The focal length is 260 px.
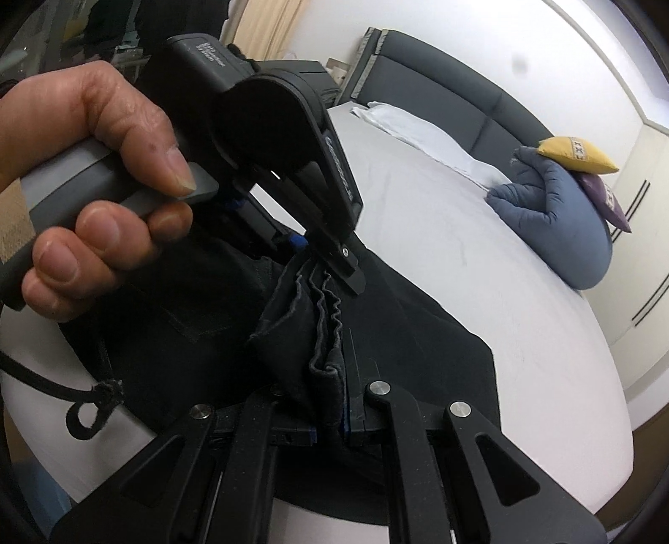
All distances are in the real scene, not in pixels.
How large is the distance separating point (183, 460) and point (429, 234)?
1.718ft

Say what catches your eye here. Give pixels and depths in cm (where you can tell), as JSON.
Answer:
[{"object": "white folded cloth", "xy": [420, 133], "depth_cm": 126.5}, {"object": "yellow cushion", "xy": [577, 157]}, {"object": "purple cushion", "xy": [615, 205]}, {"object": "rolled blue duvet", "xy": [560, 222]}, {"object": "black drawstring", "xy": [91, 400]}, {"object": "dark headboard", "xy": [441, 95], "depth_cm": 138.4}]

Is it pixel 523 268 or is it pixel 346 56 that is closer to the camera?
pixel 523 268

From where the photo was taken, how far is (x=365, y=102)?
1.58 metres

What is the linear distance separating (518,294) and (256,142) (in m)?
0.64

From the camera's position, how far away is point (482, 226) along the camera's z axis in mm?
707

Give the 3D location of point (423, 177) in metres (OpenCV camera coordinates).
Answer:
(0.278, -0.296, 0.755)

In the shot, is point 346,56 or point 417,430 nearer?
point 417,430

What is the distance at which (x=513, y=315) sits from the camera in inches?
17.64

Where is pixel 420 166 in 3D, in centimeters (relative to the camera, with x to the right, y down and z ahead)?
(30.4, -37.5, 84.6)

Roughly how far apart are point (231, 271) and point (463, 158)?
5.081ft

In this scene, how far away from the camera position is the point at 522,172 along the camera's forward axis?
3.175 feet

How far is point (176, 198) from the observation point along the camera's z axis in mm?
90

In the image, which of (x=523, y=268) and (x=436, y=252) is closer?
(x=436, y=252)

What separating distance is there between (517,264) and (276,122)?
0.80 metres

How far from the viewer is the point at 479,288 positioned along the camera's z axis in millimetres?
449

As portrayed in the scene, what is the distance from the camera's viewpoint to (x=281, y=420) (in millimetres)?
70

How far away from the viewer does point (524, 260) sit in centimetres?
71.8
